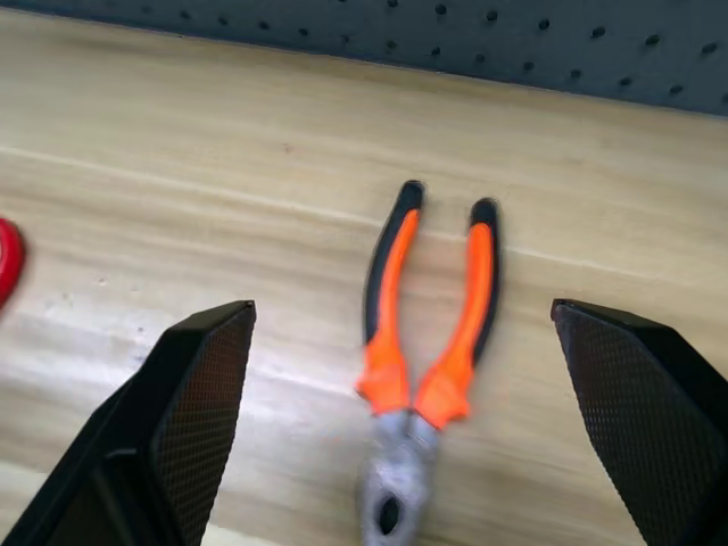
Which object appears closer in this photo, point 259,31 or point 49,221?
point 49,221

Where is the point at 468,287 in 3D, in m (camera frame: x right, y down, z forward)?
(0.048, 0.006, 0.197)

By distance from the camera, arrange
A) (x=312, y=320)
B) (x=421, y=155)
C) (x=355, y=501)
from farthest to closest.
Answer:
(x=421, y=155) → (x=312, y=320) → (x=355, y=501)

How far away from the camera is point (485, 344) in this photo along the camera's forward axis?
0.184 metres

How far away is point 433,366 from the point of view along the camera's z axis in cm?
18.2

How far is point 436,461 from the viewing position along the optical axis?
17.2cm

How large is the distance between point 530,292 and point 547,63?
0.411 feet

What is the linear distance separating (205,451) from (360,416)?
0.376 ft

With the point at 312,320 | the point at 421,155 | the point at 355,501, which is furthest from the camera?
the point at 421,155

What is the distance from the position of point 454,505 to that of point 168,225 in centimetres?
17.6

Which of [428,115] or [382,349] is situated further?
[428,115]

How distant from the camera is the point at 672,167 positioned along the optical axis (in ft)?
0.746

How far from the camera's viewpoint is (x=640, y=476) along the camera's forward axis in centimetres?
7.2

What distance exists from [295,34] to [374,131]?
7.6cm

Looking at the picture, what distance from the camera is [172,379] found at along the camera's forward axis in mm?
66

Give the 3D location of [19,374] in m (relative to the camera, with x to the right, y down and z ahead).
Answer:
(-0.146, 0.044, 0.191)

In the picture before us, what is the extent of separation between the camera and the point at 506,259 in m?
0.205

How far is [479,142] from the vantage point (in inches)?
9.16

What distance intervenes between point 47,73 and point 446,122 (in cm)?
23.3

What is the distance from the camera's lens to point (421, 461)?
0.166 metres

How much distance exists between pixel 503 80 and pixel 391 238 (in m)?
0.123

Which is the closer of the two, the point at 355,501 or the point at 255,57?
the point at 355,501

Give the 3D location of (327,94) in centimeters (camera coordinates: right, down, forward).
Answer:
(-1.7, -9.8, 24.6)
